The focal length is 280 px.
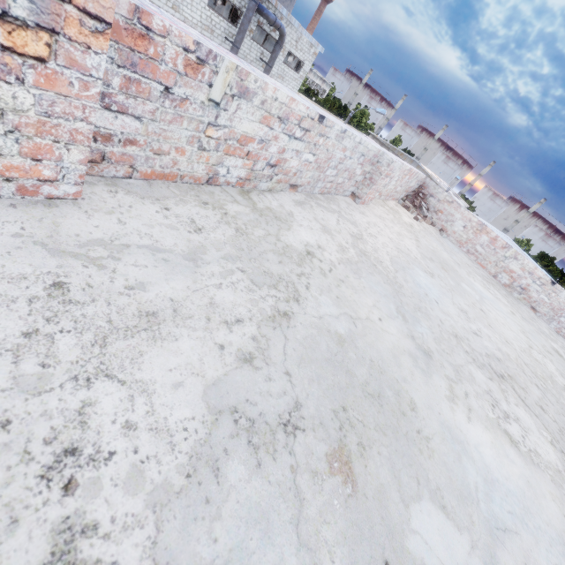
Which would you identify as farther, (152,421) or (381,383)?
(381,383)

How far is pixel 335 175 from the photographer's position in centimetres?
360

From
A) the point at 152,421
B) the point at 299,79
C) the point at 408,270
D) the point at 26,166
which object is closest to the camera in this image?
the point at 152,421

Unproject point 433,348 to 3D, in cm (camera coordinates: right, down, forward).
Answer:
(129, 56, 241)

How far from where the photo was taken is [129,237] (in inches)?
53.9

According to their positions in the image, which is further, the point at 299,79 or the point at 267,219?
the point at 299,79

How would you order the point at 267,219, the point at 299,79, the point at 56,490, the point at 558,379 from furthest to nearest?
the point at 299,79
the point at 558,379
the point at 267,219
the point at 56,490

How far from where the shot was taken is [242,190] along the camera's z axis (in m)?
2.47

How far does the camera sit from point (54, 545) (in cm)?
63

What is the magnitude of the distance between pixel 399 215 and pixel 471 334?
3366 mm

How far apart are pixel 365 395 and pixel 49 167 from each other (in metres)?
1.82

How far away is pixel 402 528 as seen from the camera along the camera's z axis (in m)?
1.12

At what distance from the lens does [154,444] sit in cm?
86

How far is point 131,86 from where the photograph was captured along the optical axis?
4.35 ft

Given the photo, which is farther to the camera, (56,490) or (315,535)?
(315,535)

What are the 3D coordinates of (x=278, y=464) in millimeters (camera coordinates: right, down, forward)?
(-14, 659, 1021)

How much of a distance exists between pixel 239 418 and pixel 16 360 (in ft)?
2.34

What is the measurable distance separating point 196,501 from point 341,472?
1.95 ft

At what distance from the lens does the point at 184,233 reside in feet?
5.32

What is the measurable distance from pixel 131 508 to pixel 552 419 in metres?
3.79

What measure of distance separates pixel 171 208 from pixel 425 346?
2211mm

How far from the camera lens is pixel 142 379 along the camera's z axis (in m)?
0.97

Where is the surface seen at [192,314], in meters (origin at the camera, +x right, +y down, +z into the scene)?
(-0.40, 0.14, 1.26)
